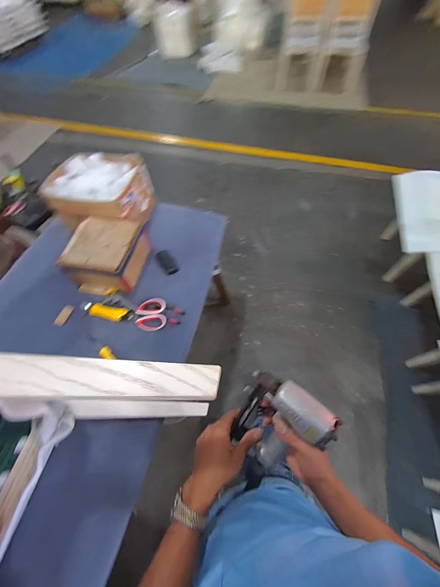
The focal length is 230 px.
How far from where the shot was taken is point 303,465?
35.0cm

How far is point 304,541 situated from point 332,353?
1.37 metres

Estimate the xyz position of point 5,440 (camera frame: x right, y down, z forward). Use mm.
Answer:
(-480, 330, 518)

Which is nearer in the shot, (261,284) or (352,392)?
(352,392)

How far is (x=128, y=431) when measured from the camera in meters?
0.64

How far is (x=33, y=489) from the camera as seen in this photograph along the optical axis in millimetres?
548

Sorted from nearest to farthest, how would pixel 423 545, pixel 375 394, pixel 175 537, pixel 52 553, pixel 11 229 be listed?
pixel 175 537, pixel 52 553, pixel 423 545, pixel 375 394, pixel 11 229

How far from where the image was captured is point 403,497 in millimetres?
1107

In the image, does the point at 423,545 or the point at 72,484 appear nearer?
the point at 72,484

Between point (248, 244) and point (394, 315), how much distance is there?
122.2cm

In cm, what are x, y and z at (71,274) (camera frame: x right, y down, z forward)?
(-52.7, -6.9, 82.1)

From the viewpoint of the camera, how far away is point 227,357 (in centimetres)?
147.5

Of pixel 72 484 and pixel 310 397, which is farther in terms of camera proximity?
pixel 72 484

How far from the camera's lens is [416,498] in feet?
3.58

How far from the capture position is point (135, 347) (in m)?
0.73

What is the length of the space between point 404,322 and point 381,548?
5.811 feet

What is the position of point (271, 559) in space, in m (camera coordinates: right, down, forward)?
(0.057, 0.296, 0.258)

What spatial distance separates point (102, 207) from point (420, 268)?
181.1 centimetres

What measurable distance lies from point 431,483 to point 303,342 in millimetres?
862

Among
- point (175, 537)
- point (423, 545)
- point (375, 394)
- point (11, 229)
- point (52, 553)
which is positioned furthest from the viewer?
point (11, 229)

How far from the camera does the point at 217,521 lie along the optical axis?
40.3 cm

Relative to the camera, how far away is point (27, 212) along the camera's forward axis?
1566 millimetres

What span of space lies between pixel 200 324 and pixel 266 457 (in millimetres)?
1137
